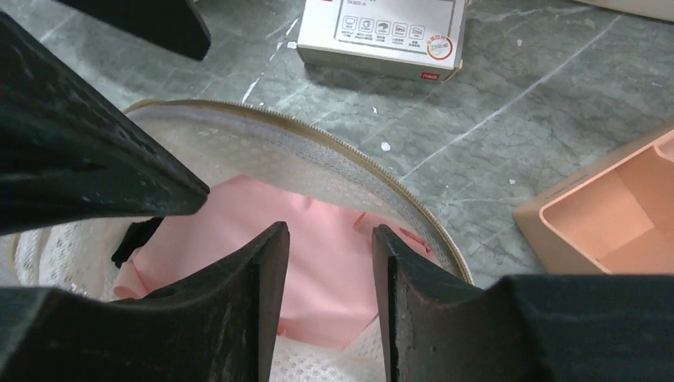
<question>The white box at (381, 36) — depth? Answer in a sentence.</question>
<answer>Its depth is about 23.8 cm.</answer>
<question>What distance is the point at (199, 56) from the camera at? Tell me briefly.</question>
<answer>14.8 cm from the camera.</answer>
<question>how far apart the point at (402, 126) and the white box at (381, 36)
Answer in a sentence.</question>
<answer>My estimate is 6.7 cm.</answer>
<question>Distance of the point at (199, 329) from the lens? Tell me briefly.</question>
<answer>About 6.4 cm from the camera.</answer>
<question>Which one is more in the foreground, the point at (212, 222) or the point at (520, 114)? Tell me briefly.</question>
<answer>The point at (212, 222), it seems.</answer>
